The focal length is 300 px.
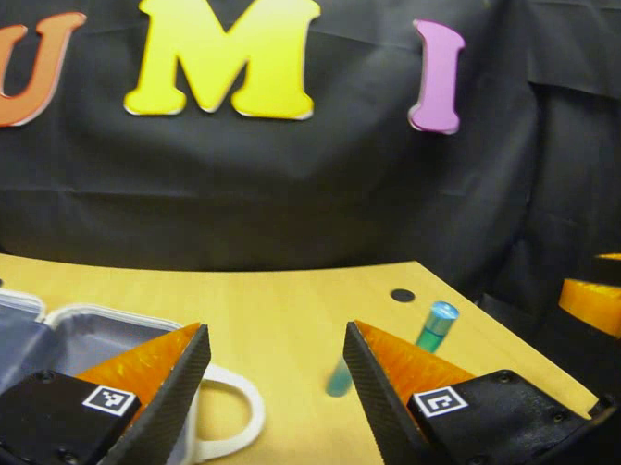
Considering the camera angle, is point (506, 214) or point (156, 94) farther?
point (506, 214)

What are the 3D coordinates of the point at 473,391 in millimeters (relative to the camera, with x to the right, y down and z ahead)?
(49, 55, 65)

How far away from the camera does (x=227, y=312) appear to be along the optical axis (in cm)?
43.1

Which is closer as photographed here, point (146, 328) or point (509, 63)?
point (146, 328)

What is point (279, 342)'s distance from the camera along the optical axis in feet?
1.259

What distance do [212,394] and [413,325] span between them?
32.9 centimetres

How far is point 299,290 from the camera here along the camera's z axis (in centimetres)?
52.3

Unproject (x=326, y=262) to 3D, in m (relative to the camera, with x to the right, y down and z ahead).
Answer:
(0.033, 0.070, 0.600)

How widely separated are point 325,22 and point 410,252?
0.582 metres

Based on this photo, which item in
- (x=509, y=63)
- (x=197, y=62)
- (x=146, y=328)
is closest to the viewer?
(x=146, y=328)

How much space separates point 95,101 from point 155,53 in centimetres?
13.9

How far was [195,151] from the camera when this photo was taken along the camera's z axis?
43.5 centimetres

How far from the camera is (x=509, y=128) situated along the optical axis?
586 millimetres

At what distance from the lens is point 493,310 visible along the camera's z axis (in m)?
0.687

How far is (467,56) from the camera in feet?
1.600

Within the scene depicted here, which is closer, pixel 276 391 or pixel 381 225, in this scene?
pixel 276 391

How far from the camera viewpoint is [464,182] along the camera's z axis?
616mm

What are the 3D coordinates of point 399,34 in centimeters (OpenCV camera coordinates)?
(19.0, -43.8, 44.0)

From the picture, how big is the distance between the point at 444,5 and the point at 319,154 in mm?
539

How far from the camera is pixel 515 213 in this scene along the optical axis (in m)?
0.655

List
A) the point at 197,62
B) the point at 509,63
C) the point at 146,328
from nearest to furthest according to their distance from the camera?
the point at 146,328
the point at 197,62
the point at 509,63

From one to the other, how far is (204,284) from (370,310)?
297 mm

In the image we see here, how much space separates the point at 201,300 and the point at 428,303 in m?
0.407
